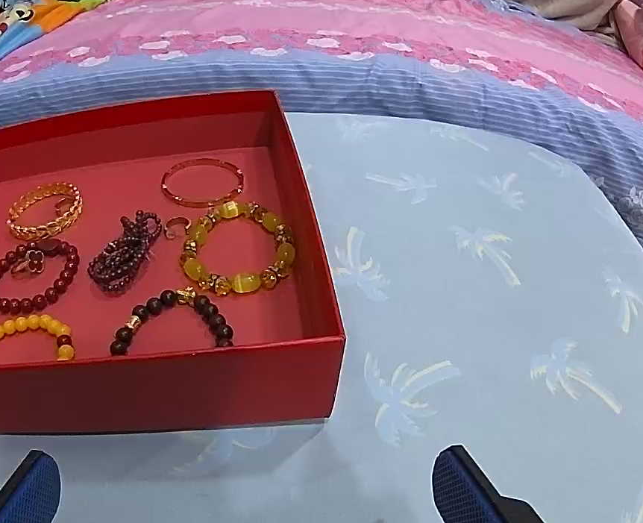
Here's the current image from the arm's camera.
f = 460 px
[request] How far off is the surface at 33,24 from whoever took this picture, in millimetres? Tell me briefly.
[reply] In this image, the depth of the surface at 33,24 is roughly 588 millimeters.
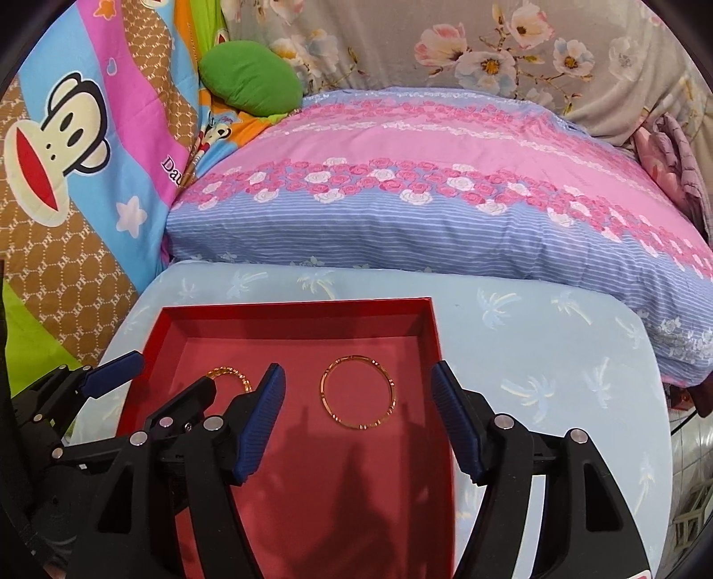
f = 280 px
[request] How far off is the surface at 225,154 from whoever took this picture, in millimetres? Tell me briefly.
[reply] In this image, the depth of the surface at 225,154 is roughly 479 millimeters.
